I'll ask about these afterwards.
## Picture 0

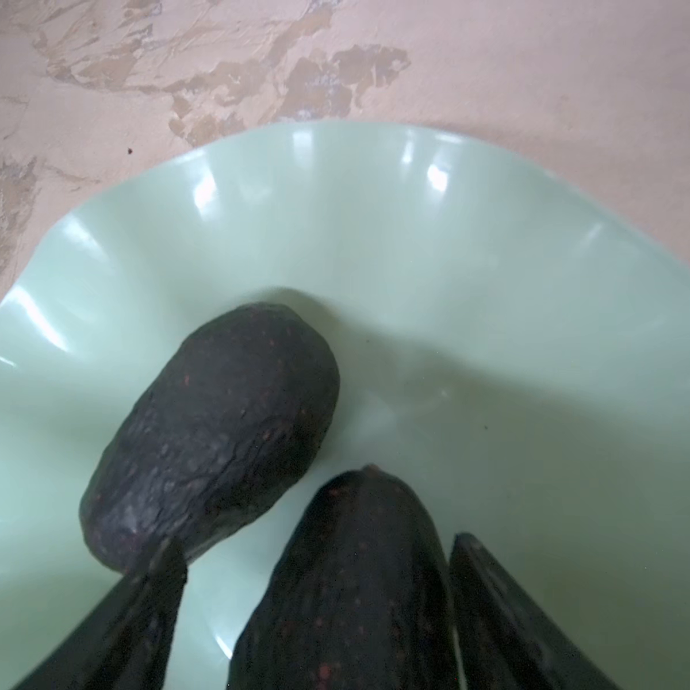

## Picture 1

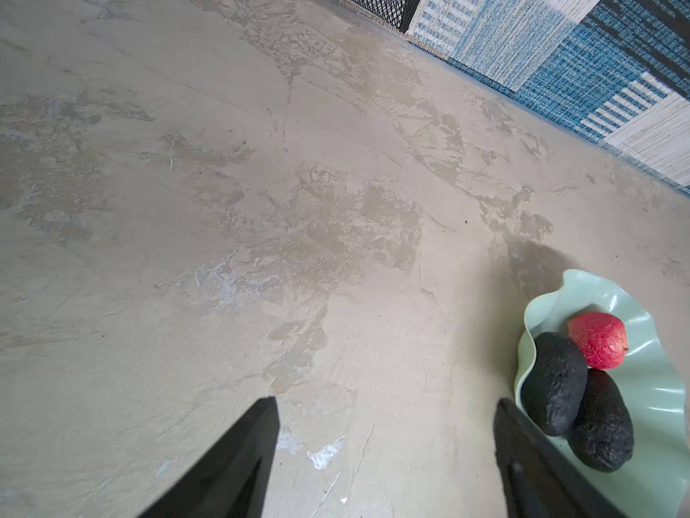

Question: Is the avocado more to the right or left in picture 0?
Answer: left

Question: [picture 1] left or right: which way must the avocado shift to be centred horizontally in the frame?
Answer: left

